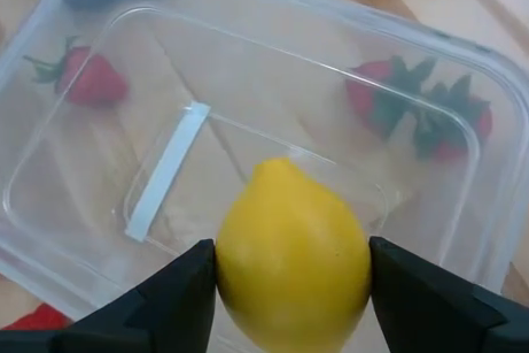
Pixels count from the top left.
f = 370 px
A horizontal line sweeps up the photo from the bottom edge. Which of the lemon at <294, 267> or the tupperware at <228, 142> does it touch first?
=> The lemon
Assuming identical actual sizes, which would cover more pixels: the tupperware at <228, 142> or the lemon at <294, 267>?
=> The lemon
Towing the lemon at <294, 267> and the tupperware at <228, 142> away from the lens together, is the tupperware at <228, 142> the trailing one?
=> No
